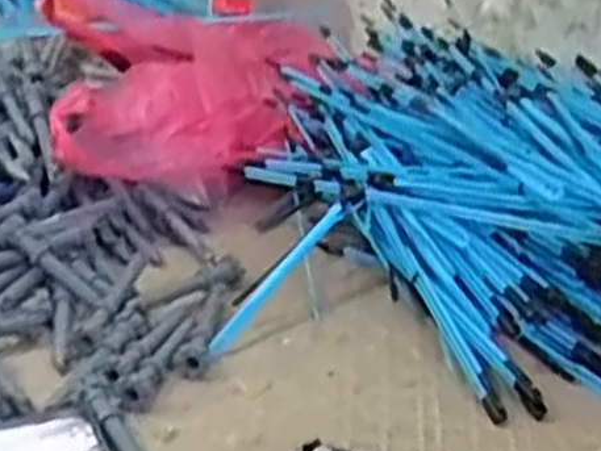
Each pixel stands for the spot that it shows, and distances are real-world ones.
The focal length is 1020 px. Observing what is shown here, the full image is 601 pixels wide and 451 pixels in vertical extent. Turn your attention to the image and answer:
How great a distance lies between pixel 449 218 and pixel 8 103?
1.196ft

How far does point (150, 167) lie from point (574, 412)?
1.273 feet

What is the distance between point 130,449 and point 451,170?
321 mm

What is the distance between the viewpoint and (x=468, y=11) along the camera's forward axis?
1011 mm

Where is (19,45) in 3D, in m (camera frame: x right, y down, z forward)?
(-0.248, -0.158, 0.922)

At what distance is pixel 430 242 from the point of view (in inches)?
26.99

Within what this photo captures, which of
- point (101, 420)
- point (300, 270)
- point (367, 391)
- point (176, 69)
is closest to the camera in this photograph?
point (101, 420)

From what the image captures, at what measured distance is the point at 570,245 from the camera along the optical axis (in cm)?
64.2

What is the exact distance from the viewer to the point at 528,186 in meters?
0.670

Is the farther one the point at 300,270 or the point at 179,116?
the point at 179,116

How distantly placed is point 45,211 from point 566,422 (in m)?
0.396

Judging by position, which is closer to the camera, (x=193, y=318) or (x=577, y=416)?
(x=577, y=416)

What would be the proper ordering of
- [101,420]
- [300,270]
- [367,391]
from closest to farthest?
[101,420]
[367,391]
[300,270]

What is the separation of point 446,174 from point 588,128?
107 mm

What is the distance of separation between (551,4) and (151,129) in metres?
0.386

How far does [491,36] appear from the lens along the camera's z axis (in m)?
0.993

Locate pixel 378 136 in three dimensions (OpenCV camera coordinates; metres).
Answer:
(0.060, -0.069, 0.794)

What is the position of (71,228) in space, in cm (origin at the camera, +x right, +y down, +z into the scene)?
(-15.6, 0.2, 70.6)

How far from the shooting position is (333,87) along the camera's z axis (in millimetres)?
856

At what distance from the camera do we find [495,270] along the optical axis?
2.149ft

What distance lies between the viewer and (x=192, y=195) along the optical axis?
81.9 centimetres

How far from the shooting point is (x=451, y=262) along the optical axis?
2.207 feet

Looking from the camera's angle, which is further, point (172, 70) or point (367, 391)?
point (172, 70)
